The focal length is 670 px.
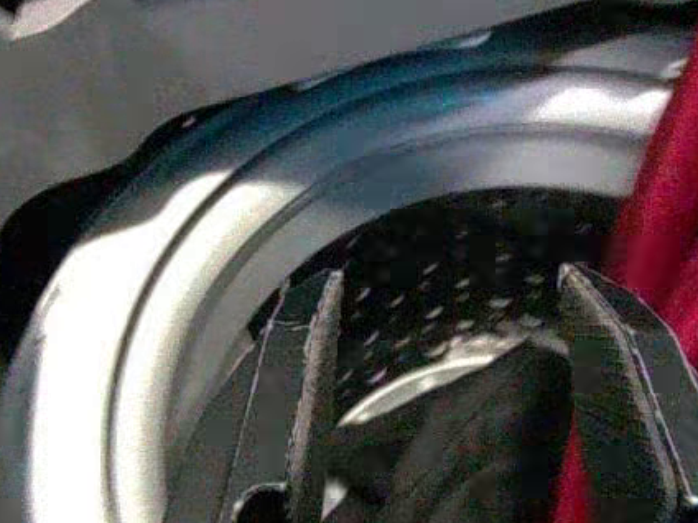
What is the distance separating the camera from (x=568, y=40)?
363 millimetres

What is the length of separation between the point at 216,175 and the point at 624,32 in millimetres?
239

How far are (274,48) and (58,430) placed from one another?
0.580ft

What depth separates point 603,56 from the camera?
36.6cm

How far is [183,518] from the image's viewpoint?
0.07 m

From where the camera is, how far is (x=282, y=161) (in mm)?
363

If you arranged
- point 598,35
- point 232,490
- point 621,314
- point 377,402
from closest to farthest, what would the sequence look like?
point 232,490
point 621,314
point 598,35
point 377,402

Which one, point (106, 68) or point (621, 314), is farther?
point (106, 68)

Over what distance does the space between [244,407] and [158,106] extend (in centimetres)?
23.5

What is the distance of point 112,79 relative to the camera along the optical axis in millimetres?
267

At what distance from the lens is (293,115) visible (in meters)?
0.36

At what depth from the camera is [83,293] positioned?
0.973 feet

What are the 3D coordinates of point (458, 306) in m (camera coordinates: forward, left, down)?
(0.565, -0.092, 0.037)

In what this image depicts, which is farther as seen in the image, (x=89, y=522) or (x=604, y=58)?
(x=604, y=58)

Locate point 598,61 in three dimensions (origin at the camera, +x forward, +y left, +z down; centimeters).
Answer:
(36.8, -14.1, -11.3)

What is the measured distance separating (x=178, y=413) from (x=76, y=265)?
0.08m

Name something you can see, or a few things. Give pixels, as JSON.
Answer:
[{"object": "perforated drum wall", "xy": [471, 260]}]

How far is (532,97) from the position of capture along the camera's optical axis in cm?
38.4
